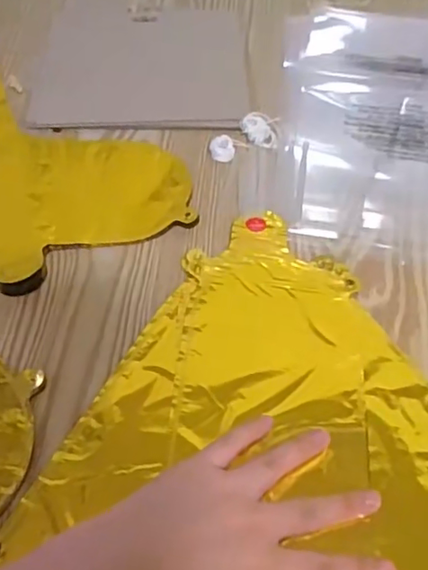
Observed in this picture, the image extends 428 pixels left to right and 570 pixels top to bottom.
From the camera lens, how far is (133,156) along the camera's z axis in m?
0.50

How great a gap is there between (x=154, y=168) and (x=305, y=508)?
29.5cm

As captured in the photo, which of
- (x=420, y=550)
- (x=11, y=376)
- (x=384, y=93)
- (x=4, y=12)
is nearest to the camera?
(x=420, y=550)

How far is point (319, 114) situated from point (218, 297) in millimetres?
216

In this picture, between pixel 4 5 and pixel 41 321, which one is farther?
pixel 4 5

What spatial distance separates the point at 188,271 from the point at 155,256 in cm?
3.0

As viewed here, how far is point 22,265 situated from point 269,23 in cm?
38.8

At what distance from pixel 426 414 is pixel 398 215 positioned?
170mm

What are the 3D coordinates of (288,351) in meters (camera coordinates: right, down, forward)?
(0.049, 0.045, 0.401)

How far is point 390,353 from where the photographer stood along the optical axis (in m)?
0.40

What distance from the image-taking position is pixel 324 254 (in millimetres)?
447

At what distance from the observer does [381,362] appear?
0.40m

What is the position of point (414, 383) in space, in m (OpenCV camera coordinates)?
(0.129, 0.064, 0.391)

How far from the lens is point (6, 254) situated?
1.382 ft

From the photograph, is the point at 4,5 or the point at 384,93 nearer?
the point at 384,93

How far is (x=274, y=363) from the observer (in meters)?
0.40

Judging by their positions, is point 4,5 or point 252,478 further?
point 4,5

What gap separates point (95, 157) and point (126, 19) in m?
0.20

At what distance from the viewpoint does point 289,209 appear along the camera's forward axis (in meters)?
0.47

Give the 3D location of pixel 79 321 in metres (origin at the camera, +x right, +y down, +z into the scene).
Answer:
(-0.096, 0.026, 0.405)

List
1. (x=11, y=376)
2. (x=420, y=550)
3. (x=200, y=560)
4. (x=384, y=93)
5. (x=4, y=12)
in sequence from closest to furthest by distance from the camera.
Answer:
(x=200, y=560)
(x=420, y=550)
(x=11, y=376)
(x=384, y=93)
(x=4, y=12)

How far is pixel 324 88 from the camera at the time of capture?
555 millimetres

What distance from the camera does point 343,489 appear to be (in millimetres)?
347
